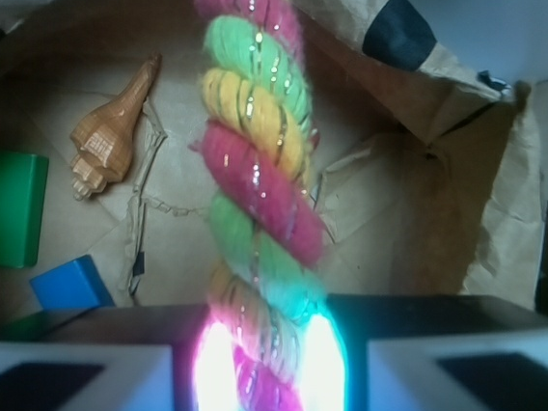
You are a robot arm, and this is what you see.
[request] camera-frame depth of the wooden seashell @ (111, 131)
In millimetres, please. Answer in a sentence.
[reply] The wooden seashell @ (111, 131) sits 154 mm from the camera.
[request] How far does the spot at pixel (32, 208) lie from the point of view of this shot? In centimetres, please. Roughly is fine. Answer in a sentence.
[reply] In camera coordinates, the spot at pixel (32, 208) has a depth of 16 cm.
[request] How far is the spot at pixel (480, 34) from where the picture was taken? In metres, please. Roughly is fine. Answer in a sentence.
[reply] The spot at pixel (480, 34) is at a depth of 0.21 m.
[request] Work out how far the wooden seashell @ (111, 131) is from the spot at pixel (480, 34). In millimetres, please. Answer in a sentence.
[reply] Measured in 3D, the distance from the wooden seashell @ (111, 131) to the spot at pixel (480, 34) is 238 mm.
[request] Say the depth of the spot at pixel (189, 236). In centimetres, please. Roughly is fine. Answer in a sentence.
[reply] Along the camera's viewing axis, the spot at pixel (189, 236) is 19 cm out.
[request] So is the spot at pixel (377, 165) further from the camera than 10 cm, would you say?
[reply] Yes.
